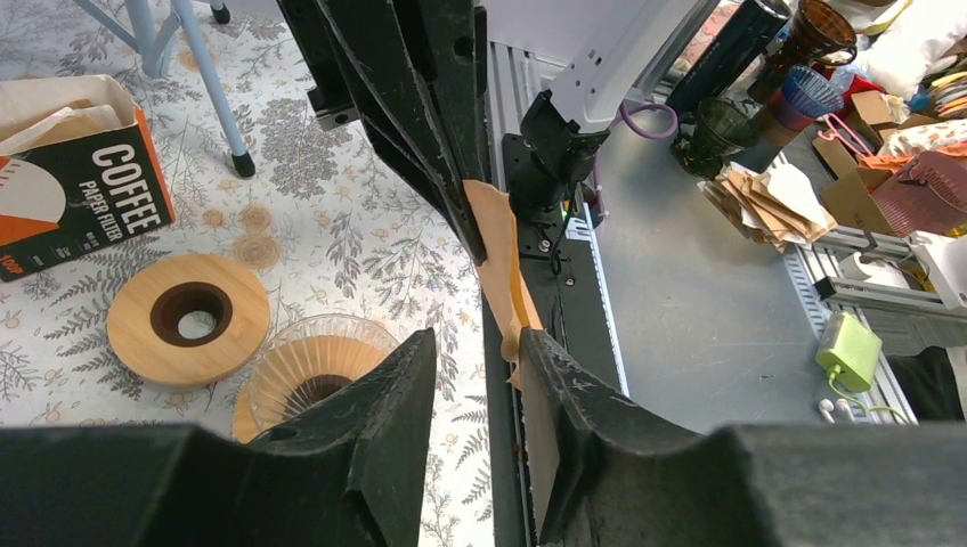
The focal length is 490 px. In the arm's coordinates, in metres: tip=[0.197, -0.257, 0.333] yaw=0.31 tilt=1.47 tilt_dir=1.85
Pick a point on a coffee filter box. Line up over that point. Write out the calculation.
Coffee filter box: pixel (80, 194)
Where the gripper would land: (368, 505)
Error right in the picture: about -0.259 m
Error up in the picture: about 0.197 m
Picture right, in the arm's axes = (cos(yaw), sin(yaw)) = (cos(0.31), sin(0.31)) = (0.952, 0.305)
Picture up, in the arm's axes = (-sin(yaw), cos(yaw)) = (-0.305, 0.952)
Move = error right * picture right + error up * picture up = -0.259 * (0.952, 0.305) + 0.197 * (-0.305, 0.952) = (-0.307, 0.109) m
Goal = tip + move = (0.197, -0.257) + (-0.307, 0.109) = (-0.110, -0.148) m
Length of the move = sqrt((-0.307)^2 + 0.109^2) = 0.326 m
Already lined up (within 0.02 m)? 0.326 >= 0.02, so no
